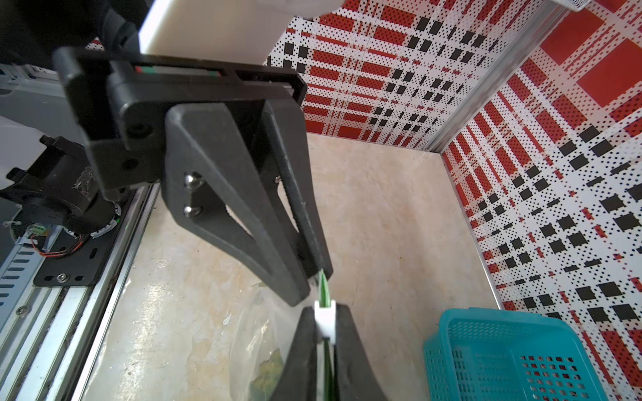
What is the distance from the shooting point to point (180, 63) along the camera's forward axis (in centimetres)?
9.1

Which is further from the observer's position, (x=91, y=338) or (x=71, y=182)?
(x=91, y=338)

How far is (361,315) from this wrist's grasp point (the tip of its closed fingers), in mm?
354

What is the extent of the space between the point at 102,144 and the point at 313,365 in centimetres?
10.1

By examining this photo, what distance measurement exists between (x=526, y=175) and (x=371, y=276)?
0.396 m

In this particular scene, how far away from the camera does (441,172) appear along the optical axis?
2.159 feet

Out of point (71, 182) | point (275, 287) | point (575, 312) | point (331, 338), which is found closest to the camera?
point (331, 338)

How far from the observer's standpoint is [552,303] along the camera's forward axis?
0.436 m

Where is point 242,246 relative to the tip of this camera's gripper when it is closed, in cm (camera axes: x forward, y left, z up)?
(1.3, 3.9, 2.9)

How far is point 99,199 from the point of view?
33.2 centimetres

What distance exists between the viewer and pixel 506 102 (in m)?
0.531

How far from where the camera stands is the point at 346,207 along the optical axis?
517mm

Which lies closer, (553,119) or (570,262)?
(570,262)

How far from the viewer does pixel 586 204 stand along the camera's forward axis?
39.2cm

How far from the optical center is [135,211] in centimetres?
40.0

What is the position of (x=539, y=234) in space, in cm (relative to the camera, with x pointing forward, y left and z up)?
(46.1, -44.5, -7.1)

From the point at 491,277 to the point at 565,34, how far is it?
48.2 cm

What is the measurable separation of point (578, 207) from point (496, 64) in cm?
33.2

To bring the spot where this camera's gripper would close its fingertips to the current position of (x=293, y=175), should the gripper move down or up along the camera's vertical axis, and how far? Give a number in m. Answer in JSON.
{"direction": "up", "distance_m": 0.060}

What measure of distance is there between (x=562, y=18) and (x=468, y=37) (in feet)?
0.512

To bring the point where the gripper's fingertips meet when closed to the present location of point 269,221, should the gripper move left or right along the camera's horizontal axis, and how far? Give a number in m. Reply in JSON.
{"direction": "left", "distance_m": 0.023}

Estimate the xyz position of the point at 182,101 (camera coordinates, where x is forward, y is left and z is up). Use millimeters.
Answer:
(80, 51, 32)

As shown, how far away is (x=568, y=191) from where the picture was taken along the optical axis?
416mm

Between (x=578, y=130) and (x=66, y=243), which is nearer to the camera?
(x=66, y=243)

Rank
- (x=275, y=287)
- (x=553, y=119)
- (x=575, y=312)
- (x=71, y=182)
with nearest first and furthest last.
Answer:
(x=275, y=287)
(x=71, y=182)
(x=575, y=312)
(x=553, y=119)

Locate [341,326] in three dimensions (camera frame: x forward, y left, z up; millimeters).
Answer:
(79, -7, -43)

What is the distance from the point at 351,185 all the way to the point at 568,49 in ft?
1.552
